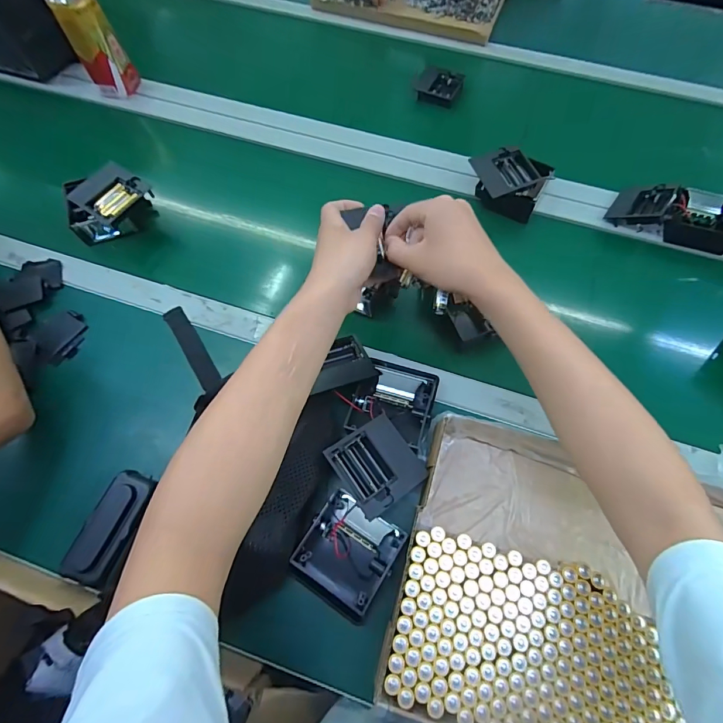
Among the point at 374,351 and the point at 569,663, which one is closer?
the point at 569,663

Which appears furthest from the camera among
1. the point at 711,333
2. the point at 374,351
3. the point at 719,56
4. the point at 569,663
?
the point at 719,56

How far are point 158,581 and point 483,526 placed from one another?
11.95 inches

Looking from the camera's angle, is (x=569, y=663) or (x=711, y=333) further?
(x=711, y=333)

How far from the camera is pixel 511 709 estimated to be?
333 mm

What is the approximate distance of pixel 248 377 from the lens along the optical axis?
13.90 inches

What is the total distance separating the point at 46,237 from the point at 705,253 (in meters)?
1.336

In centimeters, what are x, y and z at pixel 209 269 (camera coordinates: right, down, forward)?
(-28.9, -18.0, 80.5)

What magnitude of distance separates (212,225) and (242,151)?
0.356m

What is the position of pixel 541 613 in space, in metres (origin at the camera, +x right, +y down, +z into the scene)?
(0.163, 0.225, 0.354)

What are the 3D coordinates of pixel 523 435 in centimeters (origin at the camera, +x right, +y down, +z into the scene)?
(17.1, 7.7, 41.1)

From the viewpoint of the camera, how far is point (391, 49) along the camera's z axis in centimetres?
96.7

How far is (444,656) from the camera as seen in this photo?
1.146ft

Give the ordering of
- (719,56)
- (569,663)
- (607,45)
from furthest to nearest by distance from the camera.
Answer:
(607,45), (719,56), (569,663)

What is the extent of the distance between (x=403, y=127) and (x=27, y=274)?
3.207ft

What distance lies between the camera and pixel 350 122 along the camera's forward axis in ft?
3.846

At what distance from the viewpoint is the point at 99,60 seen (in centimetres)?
70.6

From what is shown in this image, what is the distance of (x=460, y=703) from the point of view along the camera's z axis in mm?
336

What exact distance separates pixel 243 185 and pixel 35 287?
1.922ft

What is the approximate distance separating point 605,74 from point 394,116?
532mm

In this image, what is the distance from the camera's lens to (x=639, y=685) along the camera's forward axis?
0.331 metres

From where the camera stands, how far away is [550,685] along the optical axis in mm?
336

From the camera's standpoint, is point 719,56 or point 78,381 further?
point 719,56
